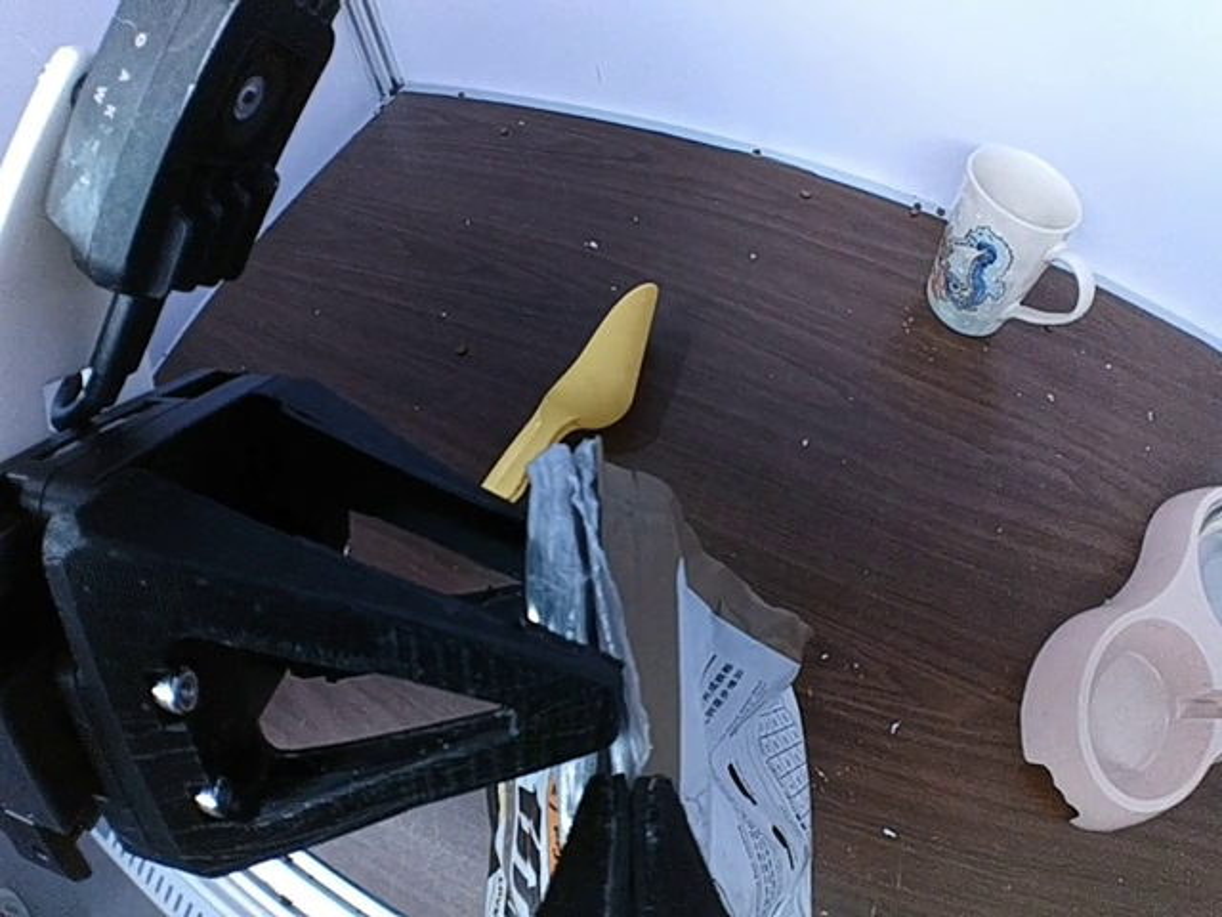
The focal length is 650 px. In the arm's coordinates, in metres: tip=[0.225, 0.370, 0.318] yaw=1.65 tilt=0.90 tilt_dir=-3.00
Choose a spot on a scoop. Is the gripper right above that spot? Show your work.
Scoop: pixel (592, 396)
Spot straight below the gripper: (667, 775)
Error right in the image ≈ -0.040 m
Error up in the image ≈ 0.238 m
Image right, in the arm's axes = (cos(yaw), sin(yaw)) = (cos(1.65), sin(1.65)) = (-0.079, 0.997)
Image up, in the arm's axes = (-sin(yaw), cos(yaw)) = (-0.997, -0.079)
Move = error right × image right + error up × image up = -0.040 × (-0.079, 0.997) + 0.238 × (-0.997, -0.079) = (-0.234, -0.059) m
Goal = tip + move = (0.225, 0.370) + (-0.234, -0.059) = (-0.009, 0.311) m
Distance to move = √((-0.234)² + (-0.059)²) = 0.241 m
Lined up (within 0.02 m)? 0.241 ≥ 0.02, so no
